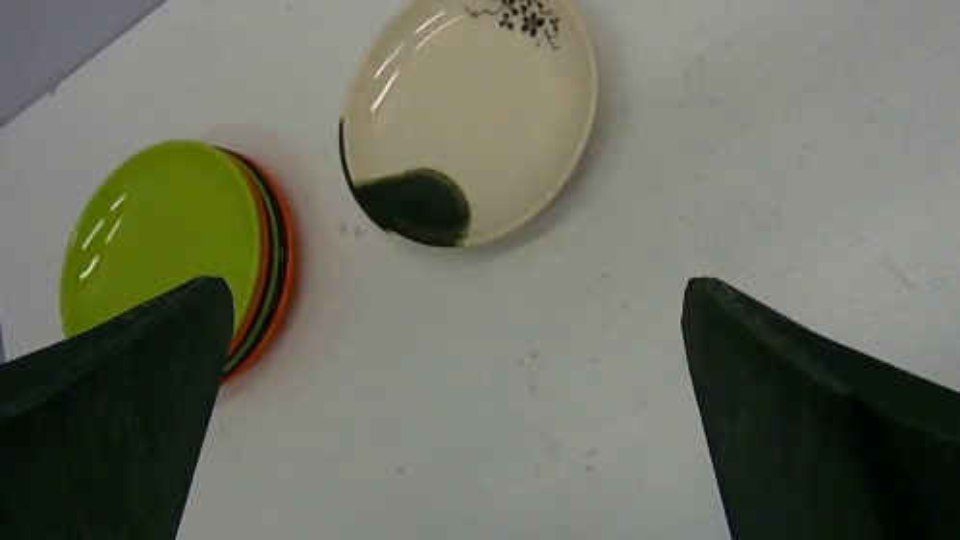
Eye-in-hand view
Q1. If the image were mirrored left to right before planning, on which side, right or left, would the green plate at pixel [172, 218] appear?
A1. Right.

Q2. In a per-half count of items, which half's total, right or left, does the green plate at pixel [172, 218] add to?
A2. Left.

